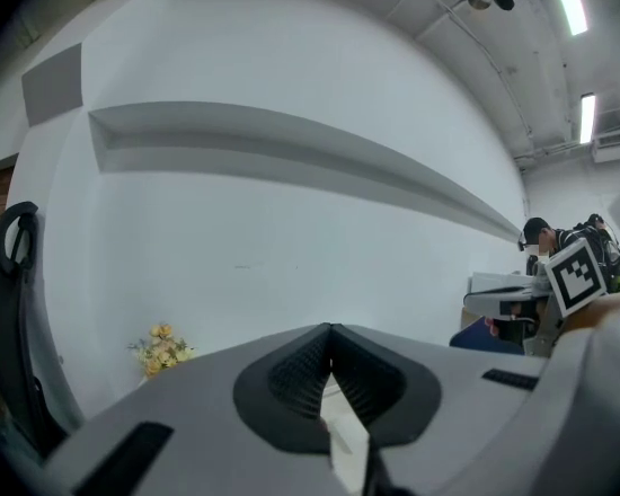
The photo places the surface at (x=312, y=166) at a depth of 58.8 centimeters.
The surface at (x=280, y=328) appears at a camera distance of 54.2 centimeters.
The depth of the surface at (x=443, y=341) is 85.6 centimeters.
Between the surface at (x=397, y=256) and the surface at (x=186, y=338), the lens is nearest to the surface at (x=186, y=338).
